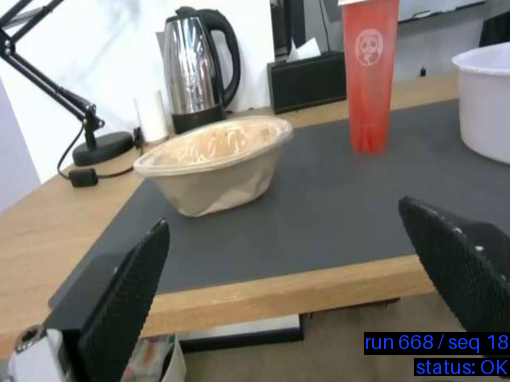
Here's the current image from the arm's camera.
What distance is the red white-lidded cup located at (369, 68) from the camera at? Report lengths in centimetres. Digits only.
39.3
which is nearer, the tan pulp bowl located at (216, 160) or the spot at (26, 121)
tan pulp bowl located at (216, 160)
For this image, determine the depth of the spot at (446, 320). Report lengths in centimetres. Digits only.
123.5
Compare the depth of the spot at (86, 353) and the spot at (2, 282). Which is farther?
spot at (2, 282)
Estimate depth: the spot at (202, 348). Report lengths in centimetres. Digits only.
130.5
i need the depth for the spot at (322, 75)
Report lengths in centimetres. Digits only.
73.5
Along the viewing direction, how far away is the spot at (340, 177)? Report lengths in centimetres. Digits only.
39.4
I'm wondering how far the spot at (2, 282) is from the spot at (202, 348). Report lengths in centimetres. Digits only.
108.0
